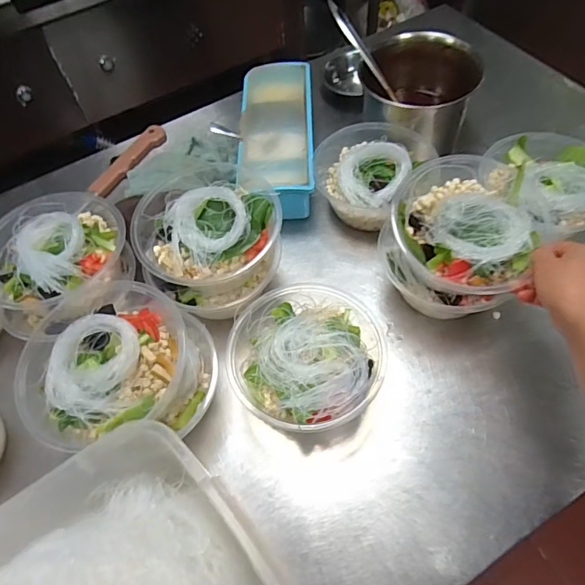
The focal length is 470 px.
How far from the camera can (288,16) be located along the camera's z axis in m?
1.51

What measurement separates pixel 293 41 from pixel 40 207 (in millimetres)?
1262

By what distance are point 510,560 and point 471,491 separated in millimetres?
811

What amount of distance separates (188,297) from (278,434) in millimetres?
193

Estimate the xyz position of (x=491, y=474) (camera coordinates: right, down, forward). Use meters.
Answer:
(0.204, 0.188, 0.481)

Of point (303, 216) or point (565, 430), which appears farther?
point (303, 216)

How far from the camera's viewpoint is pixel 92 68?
1366mm

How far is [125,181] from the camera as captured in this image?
0.74 m

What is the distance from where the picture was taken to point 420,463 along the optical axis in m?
0.50

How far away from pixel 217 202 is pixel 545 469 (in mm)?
455

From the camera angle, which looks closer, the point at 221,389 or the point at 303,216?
the point at 221,389

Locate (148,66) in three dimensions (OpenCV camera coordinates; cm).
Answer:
(-46.4, -72.8, 150.7)

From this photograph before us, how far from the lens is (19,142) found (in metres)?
1.33

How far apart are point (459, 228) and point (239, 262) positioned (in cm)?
24.0

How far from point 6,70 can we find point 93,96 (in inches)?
9.54

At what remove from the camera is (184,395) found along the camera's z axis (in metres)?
0.50

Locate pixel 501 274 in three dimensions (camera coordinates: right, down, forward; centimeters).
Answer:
(22.2, -1.9, 49.5)

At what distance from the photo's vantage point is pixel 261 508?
0.48 meters

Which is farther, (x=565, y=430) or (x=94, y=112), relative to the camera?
(x=94, y=112)

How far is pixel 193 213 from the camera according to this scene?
530 mm

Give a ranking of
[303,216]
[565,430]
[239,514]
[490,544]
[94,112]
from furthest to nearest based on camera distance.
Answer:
1. [94,112]
2. [303,216]
3. [565,430]
4. [490,544]
5. [239,514]

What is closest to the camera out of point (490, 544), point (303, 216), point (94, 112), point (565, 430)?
point (490, 544)

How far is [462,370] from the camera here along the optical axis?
54.4 centimetres
